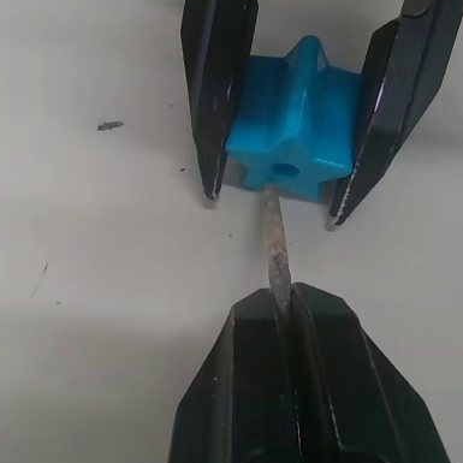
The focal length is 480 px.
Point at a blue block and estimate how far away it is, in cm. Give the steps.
Pixel: (290, 140)
Edge pixels: (283, 188), (311, 36)
Size in the image = sqrt((311 - 283)**2 + (188 - 36)**2) = 155 px
True size ~ 3.8 cm
Depth = focal length * true size / size in the image = 480 * 3.8 / 155 = 11.8 cm
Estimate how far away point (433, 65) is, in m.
0.10
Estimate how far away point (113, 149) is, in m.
0.14
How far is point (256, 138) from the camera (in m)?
0.12
